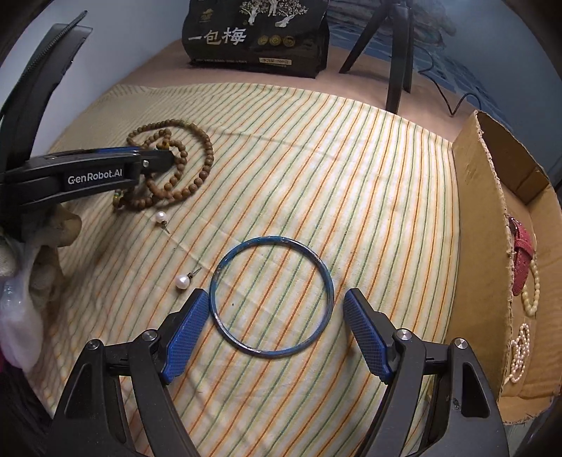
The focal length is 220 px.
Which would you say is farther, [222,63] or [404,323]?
[222,63]

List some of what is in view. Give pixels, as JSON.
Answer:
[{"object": "red watch strap", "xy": [522, 257]}, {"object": "cardboard box", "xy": [492, 246]}, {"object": "blue bangle", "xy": [271, 297]}]

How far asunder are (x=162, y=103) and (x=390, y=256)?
0.304 metres

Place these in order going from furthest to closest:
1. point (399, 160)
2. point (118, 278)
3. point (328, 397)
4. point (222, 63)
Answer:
point (222, 63) → point (399, 160) → point (118, 278) → point (328, 397)

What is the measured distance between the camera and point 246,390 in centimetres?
9.5

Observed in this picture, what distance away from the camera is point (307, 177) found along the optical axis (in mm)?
153

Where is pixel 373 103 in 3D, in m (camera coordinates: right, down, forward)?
(0.120, -0.161, 0.212)

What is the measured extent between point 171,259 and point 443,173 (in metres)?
0.241

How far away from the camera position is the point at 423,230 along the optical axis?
131 mm

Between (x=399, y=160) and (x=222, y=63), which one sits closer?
(x=399, y=160)

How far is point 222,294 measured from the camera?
0.390ft

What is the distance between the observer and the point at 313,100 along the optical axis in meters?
0.200

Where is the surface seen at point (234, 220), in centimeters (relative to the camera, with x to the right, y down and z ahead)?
(-2.8, -0.9, 13.9)

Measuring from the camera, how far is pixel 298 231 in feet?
0.439

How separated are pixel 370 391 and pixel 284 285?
0.083 metres

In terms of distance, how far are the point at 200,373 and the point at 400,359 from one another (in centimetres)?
10.3

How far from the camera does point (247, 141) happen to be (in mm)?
171

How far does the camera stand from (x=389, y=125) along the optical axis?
0.183 metres
